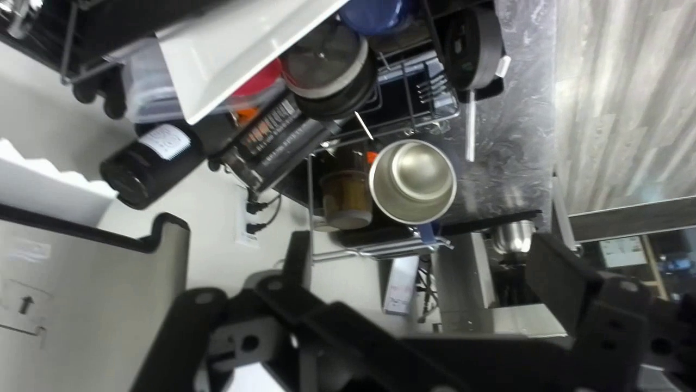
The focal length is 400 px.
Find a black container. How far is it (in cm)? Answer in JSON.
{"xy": [143, 170], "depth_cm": 51.3}
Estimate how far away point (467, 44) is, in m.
0.40
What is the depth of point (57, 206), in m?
0.55
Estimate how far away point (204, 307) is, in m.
0.10
